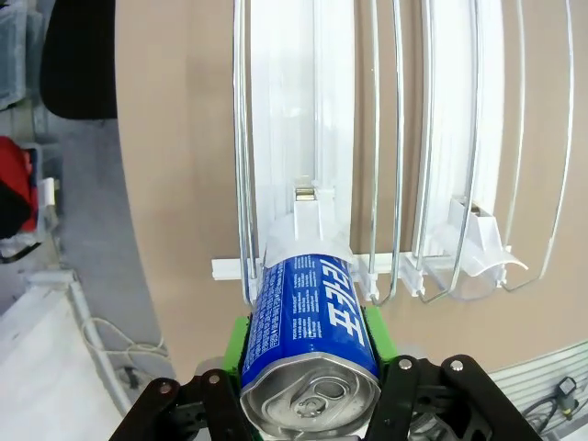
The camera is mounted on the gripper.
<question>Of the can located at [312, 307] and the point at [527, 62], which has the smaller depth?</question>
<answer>The can located at [312, 307], I think.</answer>
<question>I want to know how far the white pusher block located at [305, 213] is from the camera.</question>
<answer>Around 18.6 centimetres.</answer>
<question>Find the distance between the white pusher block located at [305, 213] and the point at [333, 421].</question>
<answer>About 11.2 centimetres.</answer>
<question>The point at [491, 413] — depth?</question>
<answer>The camera is 7.6 centimetres from the point at [491, 413].</answer>
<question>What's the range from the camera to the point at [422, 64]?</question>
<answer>Approximately 19.3 centimetres.</answer>
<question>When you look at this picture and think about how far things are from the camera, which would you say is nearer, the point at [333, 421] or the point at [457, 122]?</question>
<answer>Pretty sure it's the point at [333, 421].</answer>
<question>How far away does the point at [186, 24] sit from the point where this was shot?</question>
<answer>Looks like 17.8 centimetres.</answer>
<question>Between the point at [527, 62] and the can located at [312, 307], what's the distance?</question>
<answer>My estimate is 25.1 centimetres.</answer>
